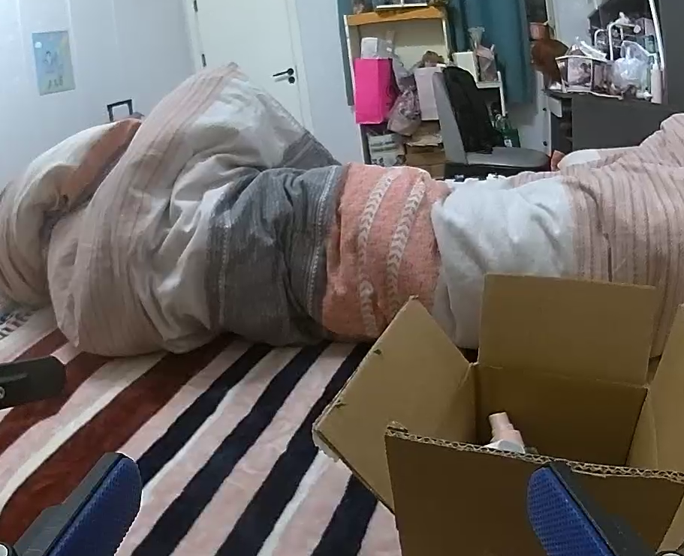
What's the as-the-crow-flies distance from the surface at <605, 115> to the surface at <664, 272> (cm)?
116.9 cm
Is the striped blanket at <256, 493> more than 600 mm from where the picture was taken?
no
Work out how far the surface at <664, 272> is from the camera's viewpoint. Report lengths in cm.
35.8 cm
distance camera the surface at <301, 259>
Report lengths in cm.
54.6 cm
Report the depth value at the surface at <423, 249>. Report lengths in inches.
19.0 in
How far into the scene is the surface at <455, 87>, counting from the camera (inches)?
80.0 in
